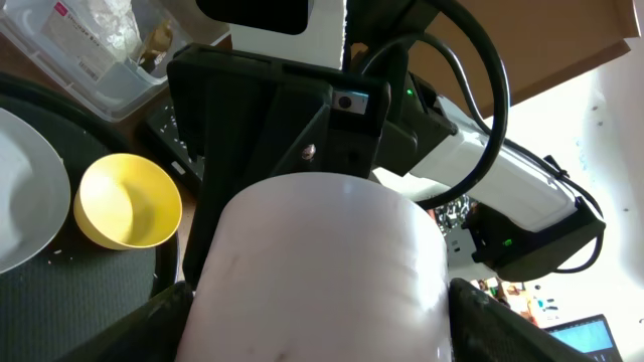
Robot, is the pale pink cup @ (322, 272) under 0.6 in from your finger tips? no
